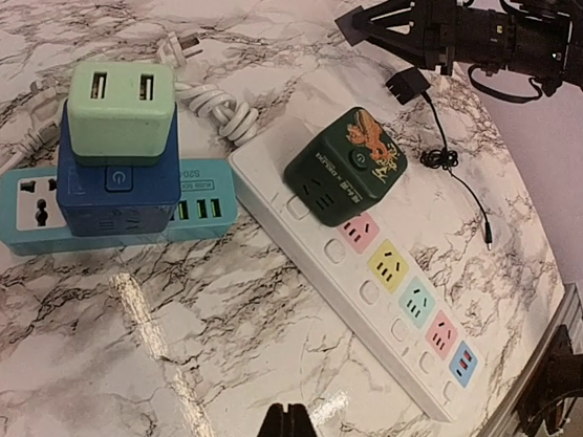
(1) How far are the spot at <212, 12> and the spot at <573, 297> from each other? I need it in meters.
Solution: 0.717
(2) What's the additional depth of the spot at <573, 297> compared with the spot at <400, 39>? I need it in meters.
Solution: 0.209
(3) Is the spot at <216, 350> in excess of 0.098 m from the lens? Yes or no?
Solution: Yes
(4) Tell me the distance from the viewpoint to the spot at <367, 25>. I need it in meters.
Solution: 0.305
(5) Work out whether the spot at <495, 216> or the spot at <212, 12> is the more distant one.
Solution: spot at <495, 216>
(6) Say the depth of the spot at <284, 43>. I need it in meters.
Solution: 0.353
